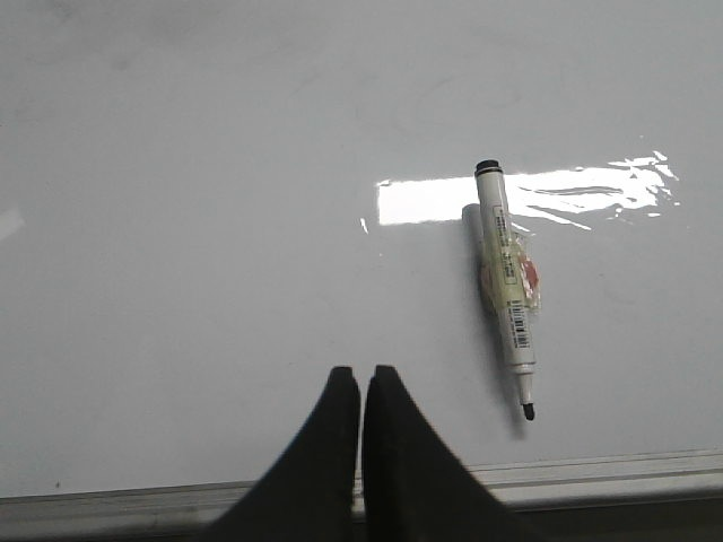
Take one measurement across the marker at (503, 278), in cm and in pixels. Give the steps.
Real size ~ 13.2 cm
Edges: (486, 160), (522, 405)
Size in the image = sqrt((522 - 486)**2 + (405 - 160)**2) = 248 px
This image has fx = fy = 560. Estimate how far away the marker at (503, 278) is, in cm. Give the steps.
Depth = focal length * real size / size in the image = 560 * 13.2 / 248 = 29.8 cm
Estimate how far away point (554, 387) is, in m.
0.29
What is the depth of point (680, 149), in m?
0.35
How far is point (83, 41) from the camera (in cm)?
38.2
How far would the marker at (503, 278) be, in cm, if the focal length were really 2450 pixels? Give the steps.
Depth = focal length * real size / size in the image = 2450 * 13.2 / 248 = 130.4 cm
